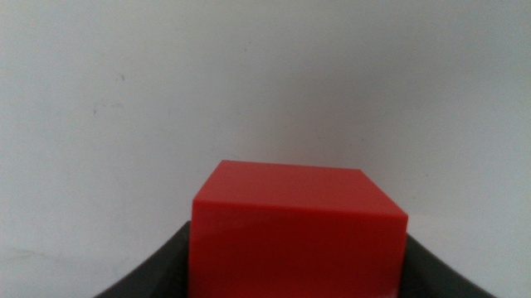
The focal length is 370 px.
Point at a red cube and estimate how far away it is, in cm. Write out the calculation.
Location: (297, 232)
Edge pixels: (191, 229), (405, 229)
Span in the image = 405 − 191 = 214 px
Physical span ≈ 5.3 cm
Distance from the camera = focal length × physical span ÷ span in the image = 370 × 5.3 ÷ 214 = 9.2 cm
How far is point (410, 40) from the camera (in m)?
0.151
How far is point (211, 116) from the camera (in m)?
0.159
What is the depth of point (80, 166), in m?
0.165
